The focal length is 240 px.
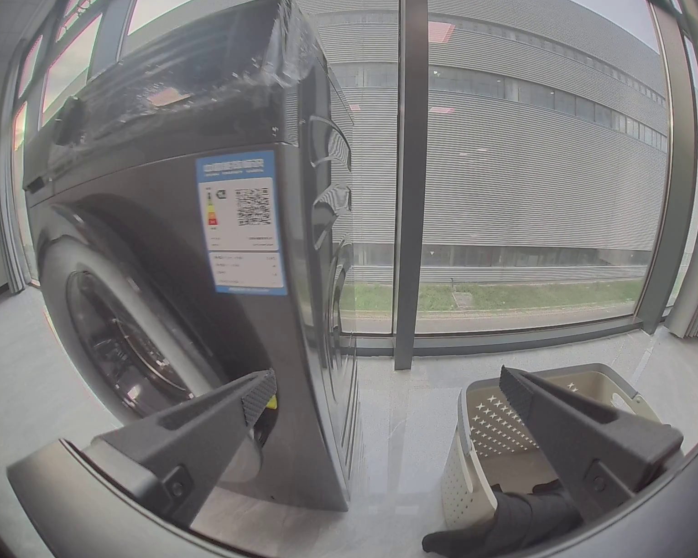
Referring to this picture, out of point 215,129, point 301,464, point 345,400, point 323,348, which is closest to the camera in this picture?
point 215,129

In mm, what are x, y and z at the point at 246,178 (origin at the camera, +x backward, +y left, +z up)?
(-153, 73, 68)

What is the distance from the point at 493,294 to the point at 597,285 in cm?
61.3

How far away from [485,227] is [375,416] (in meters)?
0.757

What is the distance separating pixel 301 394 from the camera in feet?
0.787

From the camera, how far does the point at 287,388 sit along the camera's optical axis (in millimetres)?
238

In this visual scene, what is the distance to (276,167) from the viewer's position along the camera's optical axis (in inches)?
5.86

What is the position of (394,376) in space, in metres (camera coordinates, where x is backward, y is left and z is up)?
(-0.853, -0.164, -0.370)

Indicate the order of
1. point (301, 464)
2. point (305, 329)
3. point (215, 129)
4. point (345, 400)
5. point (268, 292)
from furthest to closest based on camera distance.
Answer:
point (345, 400)
point (301, 464)
point (305, 329)
point (268, 292)
point (215, 129)

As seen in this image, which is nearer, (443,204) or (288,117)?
(288,117)

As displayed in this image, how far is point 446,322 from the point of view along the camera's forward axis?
37.45 inches

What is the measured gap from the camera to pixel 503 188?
2.295ft

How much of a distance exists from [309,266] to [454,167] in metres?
0.726

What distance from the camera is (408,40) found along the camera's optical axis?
43.3 centimetres

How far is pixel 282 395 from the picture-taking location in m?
0.243

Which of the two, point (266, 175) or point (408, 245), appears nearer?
point (266, 175)

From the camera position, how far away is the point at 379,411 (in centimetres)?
71.9

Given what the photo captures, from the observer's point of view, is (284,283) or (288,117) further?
(284,283)

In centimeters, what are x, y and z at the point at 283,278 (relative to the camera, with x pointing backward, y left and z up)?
(-18.3, 5.1, 0.0)

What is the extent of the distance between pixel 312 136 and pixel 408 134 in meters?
0.478

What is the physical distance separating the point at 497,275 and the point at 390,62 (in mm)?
887

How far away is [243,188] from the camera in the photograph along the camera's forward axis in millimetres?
156

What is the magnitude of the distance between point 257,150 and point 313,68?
0.100 metres
